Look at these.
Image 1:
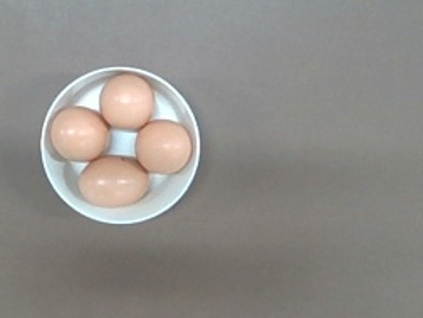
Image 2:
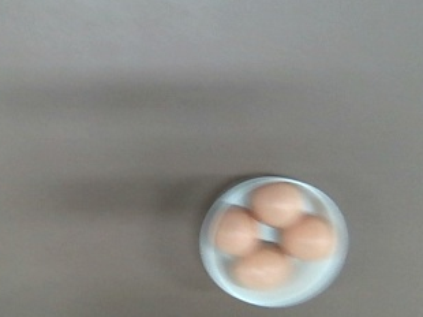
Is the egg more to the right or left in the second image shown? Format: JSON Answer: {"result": "right"}
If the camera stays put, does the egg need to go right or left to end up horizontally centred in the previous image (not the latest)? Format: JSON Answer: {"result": "right"}
